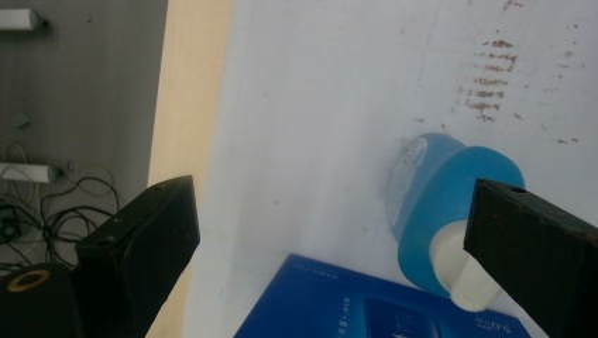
| distance camera to the point at (184, 155) (inches) | 14 |
| proximity winner the box located at (381, 307) vs the bottle located at (450, 204) | bottle |
| the point at (72, 175) to the bottle located at (450, 204) dist (inches) | 52 |
| the box located at (381, 307) distance from the point at (452, 271) (inches) | 6 |
